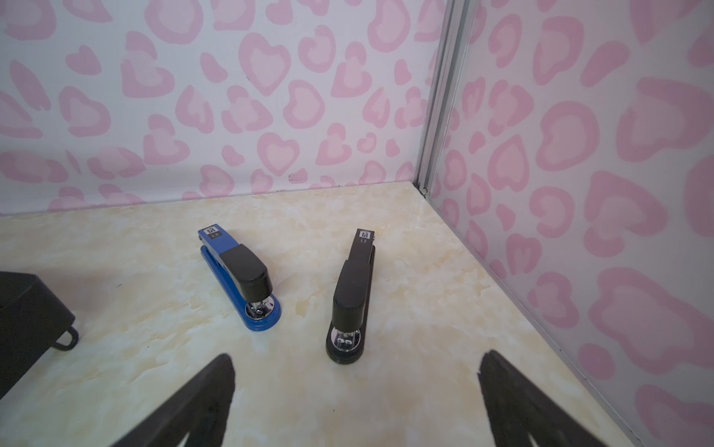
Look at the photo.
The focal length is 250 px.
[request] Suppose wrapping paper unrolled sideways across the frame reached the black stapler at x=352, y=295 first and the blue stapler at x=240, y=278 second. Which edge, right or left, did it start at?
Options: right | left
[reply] right
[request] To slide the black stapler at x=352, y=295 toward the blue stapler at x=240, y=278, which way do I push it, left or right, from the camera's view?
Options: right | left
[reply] left
